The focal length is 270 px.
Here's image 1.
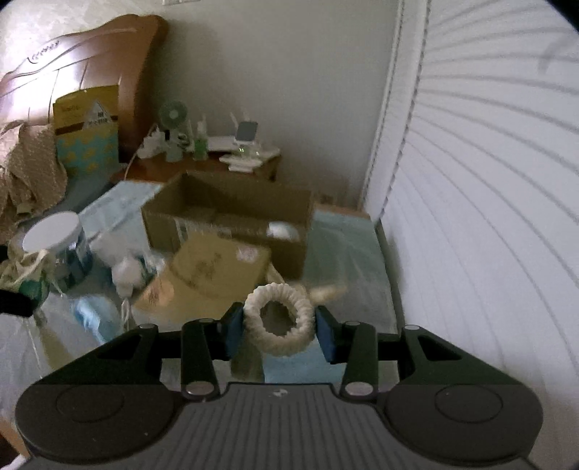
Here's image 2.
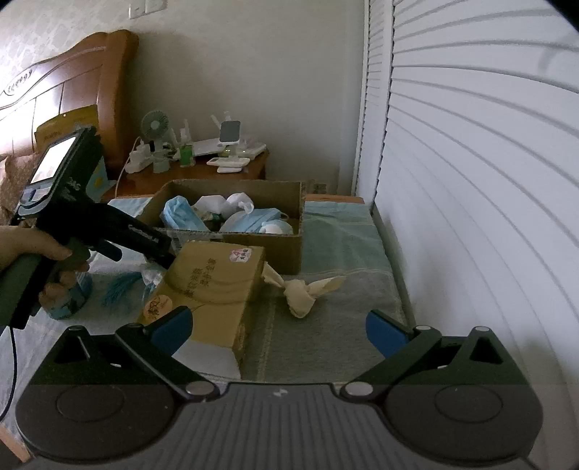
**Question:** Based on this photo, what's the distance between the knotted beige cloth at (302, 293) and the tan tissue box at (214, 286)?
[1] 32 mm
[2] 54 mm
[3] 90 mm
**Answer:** [3]

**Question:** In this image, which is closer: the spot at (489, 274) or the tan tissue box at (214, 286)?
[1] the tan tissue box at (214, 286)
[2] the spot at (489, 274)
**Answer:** [2]

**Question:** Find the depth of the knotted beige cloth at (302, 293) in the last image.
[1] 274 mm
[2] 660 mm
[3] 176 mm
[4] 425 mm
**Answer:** [1]

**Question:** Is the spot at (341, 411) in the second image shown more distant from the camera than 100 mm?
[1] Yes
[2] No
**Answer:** [2]

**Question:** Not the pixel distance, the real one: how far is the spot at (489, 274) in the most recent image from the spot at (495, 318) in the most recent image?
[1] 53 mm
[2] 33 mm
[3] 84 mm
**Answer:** [2]

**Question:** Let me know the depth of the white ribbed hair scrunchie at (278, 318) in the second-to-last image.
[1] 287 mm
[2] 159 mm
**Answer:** [1]

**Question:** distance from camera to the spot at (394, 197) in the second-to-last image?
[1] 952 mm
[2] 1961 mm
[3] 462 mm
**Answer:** [3]

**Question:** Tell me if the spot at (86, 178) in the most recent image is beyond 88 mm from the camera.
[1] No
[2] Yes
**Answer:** [2]

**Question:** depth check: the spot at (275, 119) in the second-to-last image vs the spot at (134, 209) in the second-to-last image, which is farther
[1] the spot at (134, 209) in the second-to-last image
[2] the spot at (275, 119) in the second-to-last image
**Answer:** [2]

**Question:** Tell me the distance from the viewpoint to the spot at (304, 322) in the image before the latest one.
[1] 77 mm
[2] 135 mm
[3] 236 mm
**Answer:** [2]

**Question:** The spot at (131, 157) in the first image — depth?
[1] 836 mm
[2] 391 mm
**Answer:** [1]

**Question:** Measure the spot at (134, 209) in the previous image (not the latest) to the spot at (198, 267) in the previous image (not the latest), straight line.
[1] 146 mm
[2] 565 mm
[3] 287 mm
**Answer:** [3]

